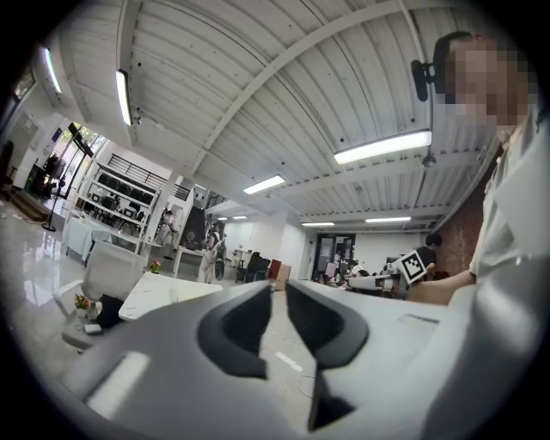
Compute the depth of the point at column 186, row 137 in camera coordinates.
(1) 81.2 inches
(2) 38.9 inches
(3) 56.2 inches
1

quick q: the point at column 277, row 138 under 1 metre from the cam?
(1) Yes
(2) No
2

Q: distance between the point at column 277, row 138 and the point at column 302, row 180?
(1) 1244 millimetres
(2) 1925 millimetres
1

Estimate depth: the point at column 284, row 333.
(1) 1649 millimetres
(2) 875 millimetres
1

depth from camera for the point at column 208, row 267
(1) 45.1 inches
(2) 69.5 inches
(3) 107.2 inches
3

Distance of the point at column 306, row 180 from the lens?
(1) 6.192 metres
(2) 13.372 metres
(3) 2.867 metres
3

